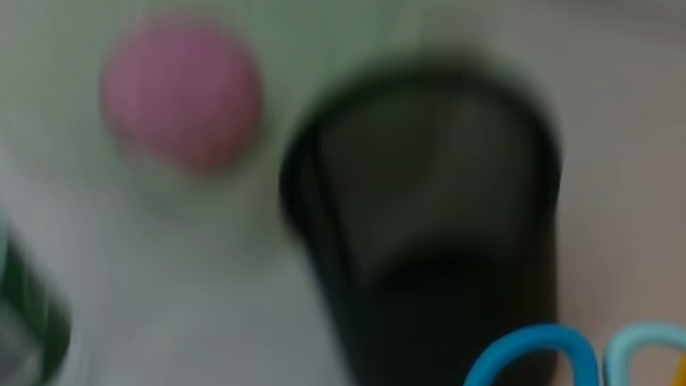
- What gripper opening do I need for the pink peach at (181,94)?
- 6.8cm
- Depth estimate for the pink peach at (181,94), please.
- 39.2cm
